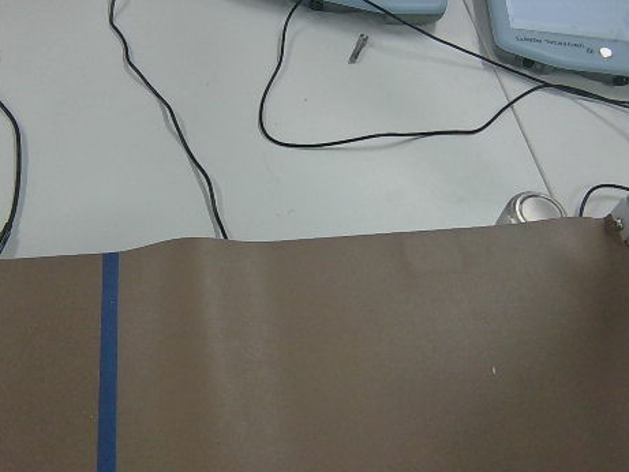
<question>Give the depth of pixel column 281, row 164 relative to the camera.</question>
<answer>About 620 mm from the camera.</answer>
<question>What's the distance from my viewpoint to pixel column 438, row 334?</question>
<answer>I'd say 416 mm.</answer>
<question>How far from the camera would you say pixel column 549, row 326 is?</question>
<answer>About 429 mm.</answer>
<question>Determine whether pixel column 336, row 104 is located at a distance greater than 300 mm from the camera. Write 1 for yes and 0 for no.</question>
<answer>1</answer>
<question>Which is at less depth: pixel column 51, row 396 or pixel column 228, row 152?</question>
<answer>Pixel column 51, row 396.</answer>
